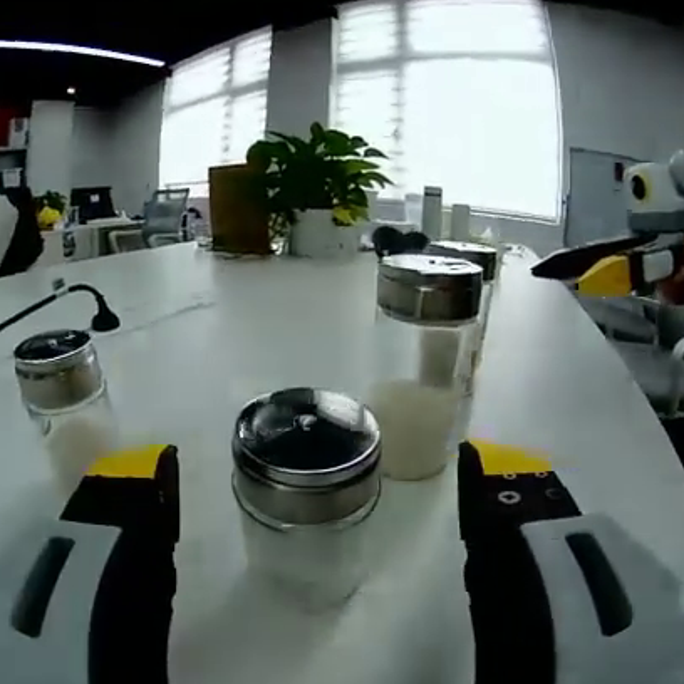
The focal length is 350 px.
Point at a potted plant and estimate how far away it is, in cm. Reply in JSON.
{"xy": [316, 178], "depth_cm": 85.1}
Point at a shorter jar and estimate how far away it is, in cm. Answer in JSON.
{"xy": [59, 373], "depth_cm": 11.3}
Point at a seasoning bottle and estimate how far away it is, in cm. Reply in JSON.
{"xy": [428, 292], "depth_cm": 14.7}
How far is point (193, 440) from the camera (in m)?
0.201
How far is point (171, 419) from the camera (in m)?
0.219
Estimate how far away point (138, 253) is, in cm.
94.0
